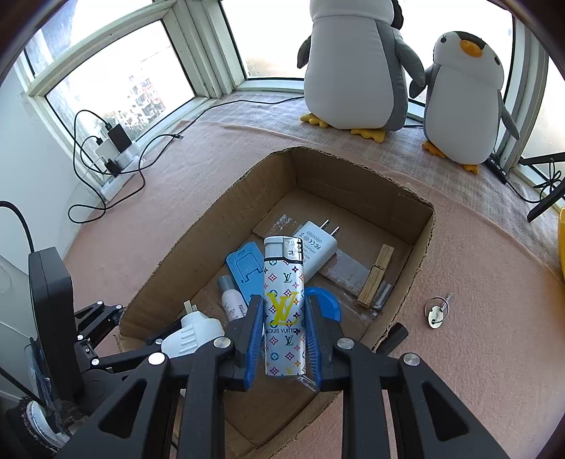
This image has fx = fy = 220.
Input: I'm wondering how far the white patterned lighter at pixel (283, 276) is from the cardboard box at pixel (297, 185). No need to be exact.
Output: about 7 inches
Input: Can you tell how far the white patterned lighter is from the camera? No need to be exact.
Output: about 5 inches
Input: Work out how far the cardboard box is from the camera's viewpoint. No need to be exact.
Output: about 10 inches
